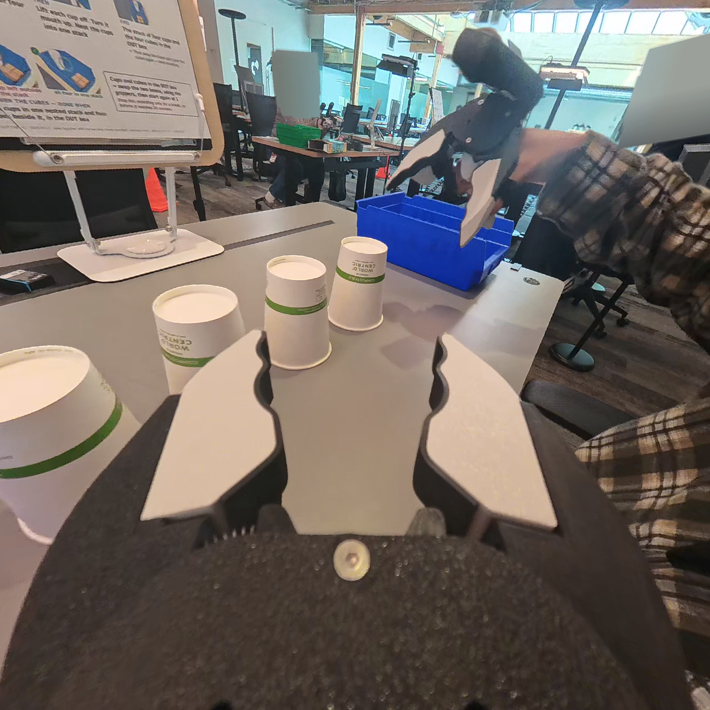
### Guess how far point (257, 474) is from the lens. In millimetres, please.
approx. 66 millimetres

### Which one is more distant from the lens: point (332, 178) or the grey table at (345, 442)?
point (332, 178)

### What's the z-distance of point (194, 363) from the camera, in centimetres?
approx. 24.1 centimetres

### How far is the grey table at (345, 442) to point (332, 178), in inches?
approx. 146.5 inches

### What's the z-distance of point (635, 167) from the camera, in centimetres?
approx. 32.5 centimetres

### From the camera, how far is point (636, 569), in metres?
approx. 0.052 metres

